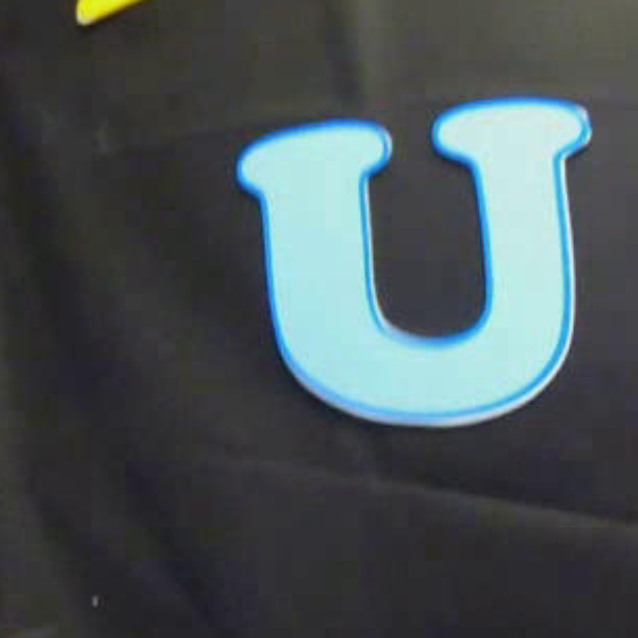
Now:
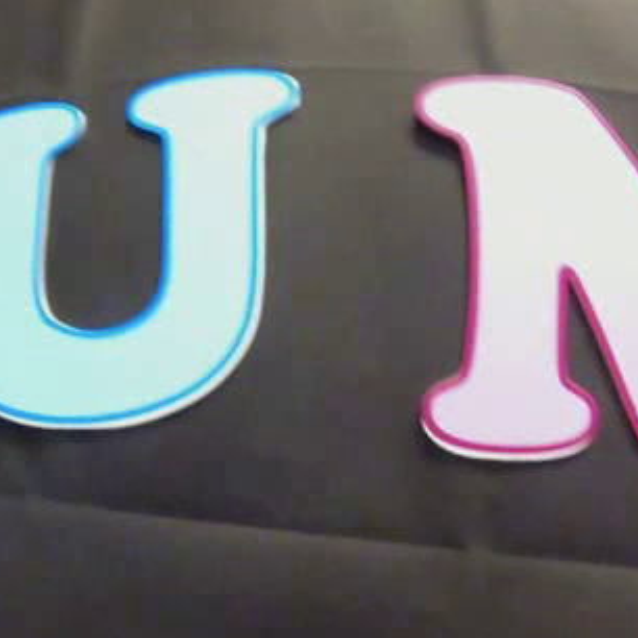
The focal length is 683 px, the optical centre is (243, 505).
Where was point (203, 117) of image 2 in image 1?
[506, 147]
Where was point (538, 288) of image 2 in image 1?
out of view
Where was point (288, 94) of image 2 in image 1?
[581, 127]
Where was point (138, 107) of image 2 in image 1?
[443, 132]
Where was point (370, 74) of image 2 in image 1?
out of view
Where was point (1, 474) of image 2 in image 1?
[342, 455]
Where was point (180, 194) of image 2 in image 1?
[494, 221]
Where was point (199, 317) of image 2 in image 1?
[519, 334]
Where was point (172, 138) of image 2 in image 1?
[479, 166]
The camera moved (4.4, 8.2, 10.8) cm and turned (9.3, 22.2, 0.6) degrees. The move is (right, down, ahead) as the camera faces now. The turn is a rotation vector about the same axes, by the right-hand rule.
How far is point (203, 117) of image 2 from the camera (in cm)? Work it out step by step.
In image 1: (506, 147)
Lens distortion: too large to triangulate
Depth: about 44.2 cm
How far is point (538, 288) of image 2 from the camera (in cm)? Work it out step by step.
In image 1: out of view, so can't triangulate
Depth: about 39.8 cm
